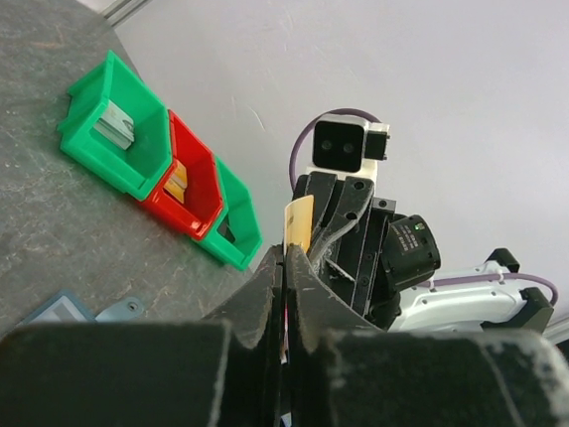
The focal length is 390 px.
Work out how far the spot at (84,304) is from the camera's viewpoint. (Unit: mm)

383

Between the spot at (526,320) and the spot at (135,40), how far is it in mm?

881

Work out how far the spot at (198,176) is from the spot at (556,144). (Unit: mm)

660

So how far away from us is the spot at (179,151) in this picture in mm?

678

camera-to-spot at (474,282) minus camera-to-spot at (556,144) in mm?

-254

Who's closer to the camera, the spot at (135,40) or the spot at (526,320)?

spot at (526,320)

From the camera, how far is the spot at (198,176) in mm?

683

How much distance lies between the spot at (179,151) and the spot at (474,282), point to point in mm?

501

